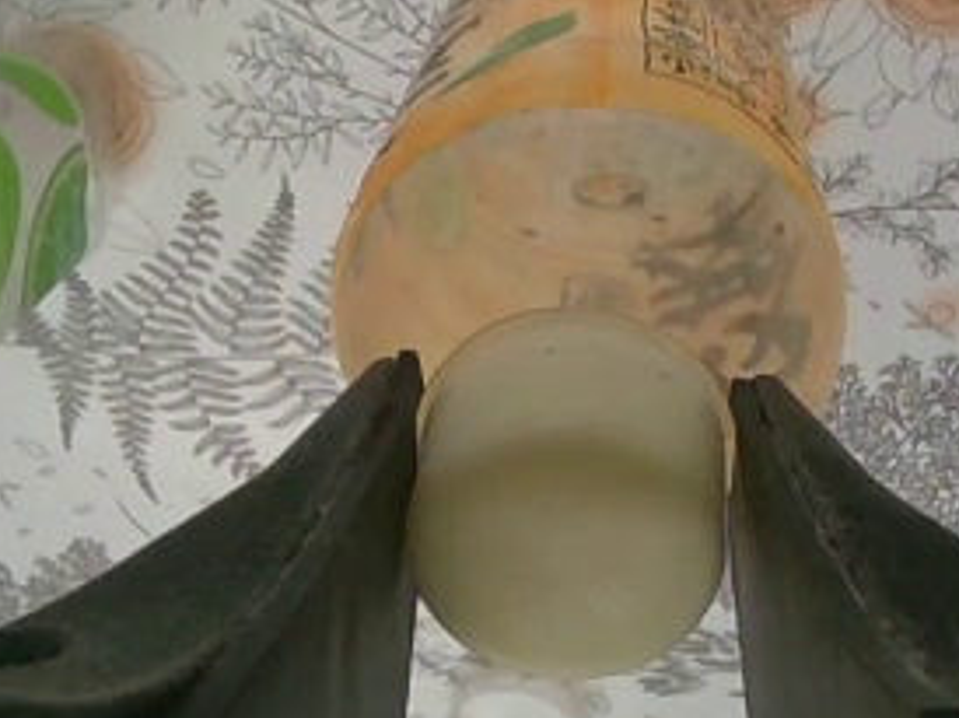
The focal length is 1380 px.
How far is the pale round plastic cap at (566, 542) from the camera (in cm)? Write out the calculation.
Physical span ≈ 3.5 cm
Edges: (553, 677), (589, 315)
Span in the image = √((589 − 553)² + (677 − 315)²) = 364 px
Distance = focal length × physical span / span in the image = 1380 × 3.5 / 364 = 13.3 cm
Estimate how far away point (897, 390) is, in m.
0.362
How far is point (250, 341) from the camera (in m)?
0.370
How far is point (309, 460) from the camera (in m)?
0.111
